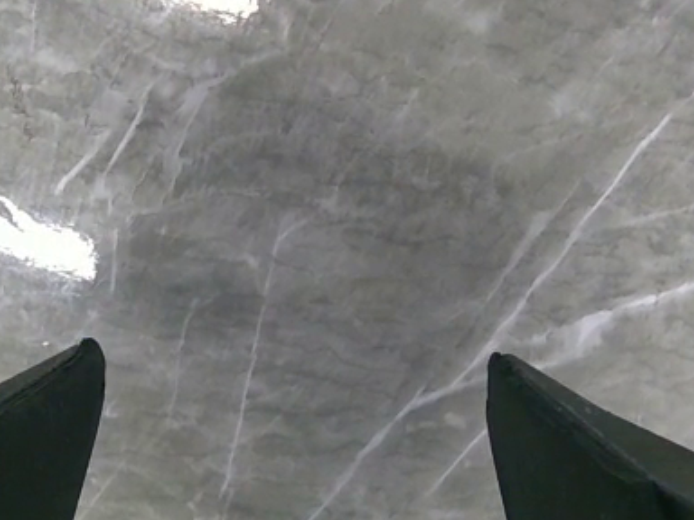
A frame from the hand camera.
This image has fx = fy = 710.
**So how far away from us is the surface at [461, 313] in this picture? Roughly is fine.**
24 centimetres

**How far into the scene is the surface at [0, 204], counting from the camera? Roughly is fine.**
20 centimetres

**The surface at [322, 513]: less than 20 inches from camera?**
yes

